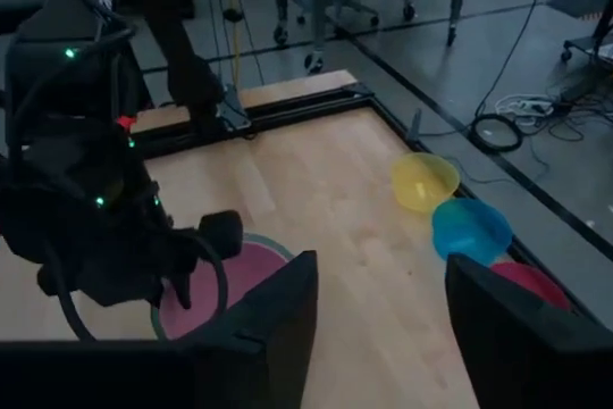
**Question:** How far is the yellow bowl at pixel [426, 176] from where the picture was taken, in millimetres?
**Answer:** About 683 mm

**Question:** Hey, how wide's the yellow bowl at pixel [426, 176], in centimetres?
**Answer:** About 11.7 cm

